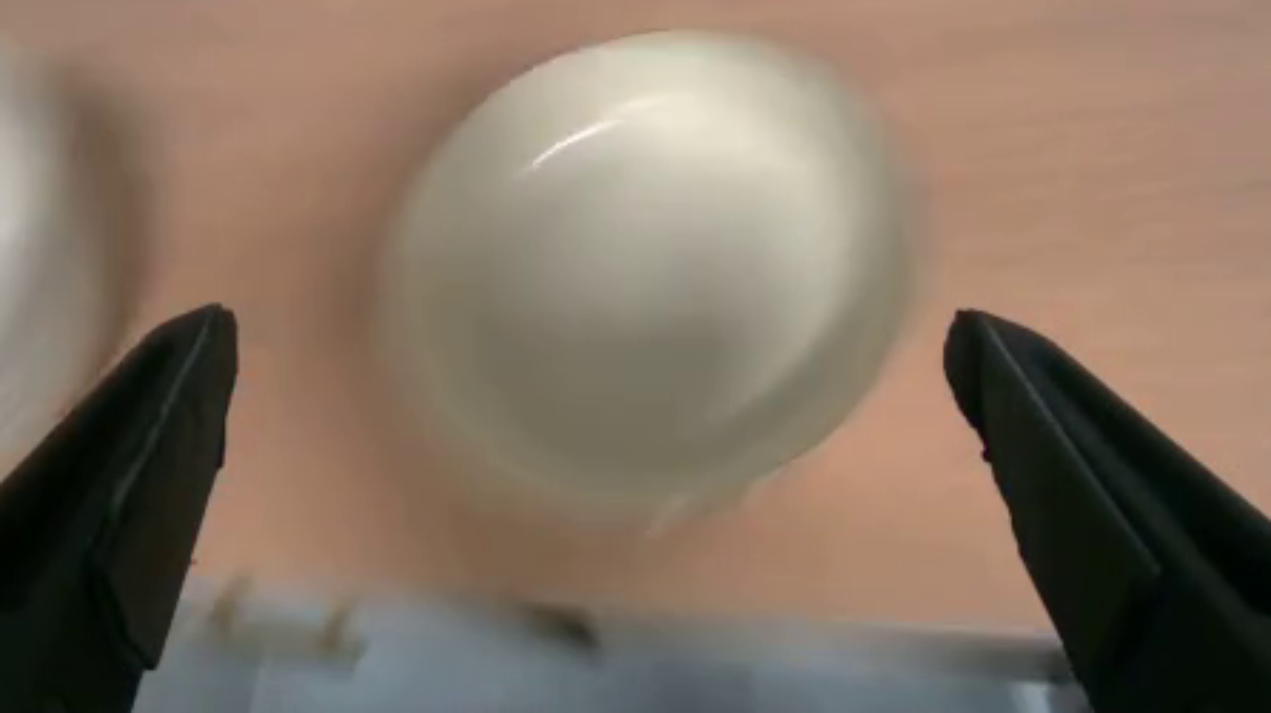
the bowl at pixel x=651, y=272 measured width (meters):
0.142
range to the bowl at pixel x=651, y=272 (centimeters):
25.8
